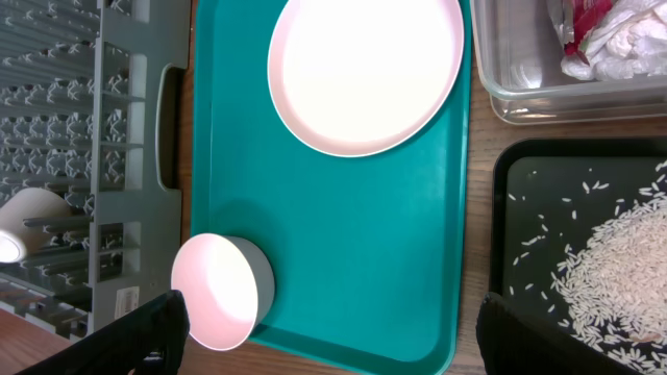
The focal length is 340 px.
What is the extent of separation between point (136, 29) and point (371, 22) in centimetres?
25.8

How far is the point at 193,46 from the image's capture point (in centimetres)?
42.1

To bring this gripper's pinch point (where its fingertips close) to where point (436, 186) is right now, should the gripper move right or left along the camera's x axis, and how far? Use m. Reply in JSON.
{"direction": "right", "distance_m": 0.092}

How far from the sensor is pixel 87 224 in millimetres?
452

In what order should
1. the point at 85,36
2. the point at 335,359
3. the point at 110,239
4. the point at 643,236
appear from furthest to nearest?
1. the point at 85,36
2. the point at 110,239
3. the point at 335,359
4. the point at 643,236

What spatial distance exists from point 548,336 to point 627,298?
241mm

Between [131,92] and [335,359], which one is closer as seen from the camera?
[335,359]

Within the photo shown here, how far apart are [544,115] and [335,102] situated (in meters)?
0.18

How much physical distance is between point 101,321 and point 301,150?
280 millimetres

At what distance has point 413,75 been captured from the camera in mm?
296

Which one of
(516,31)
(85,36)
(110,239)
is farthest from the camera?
(85,36)

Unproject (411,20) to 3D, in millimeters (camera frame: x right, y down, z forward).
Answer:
(71, -146, 296)

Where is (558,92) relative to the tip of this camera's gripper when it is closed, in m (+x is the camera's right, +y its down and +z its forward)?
(0.115, -0.082, 0.075)

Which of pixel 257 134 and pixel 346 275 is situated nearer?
pixel 346 275

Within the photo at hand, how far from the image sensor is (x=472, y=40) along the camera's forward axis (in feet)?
0.90

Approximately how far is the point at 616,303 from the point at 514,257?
0.07m

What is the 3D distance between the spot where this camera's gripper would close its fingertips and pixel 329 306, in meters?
0.26

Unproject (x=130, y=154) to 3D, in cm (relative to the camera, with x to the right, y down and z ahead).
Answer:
(-22.6, -3.6, 38.1)

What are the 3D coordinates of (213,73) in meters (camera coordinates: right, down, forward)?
(-0.141, -0.135, 0.405)

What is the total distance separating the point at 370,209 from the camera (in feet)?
1.05

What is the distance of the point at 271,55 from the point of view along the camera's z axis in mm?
341

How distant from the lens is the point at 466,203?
0.28 m

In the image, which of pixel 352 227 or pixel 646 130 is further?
pixel 352 227

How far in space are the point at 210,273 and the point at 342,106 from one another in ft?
0.79

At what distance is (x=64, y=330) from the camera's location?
0.38m

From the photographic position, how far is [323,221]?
0.34 meters

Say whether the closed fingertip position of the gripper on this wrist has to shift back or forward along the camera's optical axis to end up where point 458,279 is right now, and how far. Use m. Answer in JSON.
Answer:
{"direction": "forward", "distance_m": 0.183}
